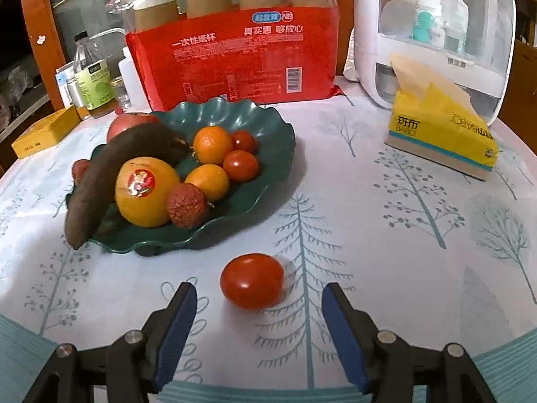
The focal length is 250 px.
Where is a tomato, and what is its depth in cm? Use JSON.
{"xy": [252, 280], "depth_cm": 13.4}
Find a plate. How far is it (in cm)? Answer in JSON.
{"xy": [275, 143], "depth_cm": 24.1}
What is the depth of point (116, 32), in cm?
31.1
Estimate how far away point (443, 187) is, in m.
0.203
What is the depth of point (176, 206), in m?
0.164
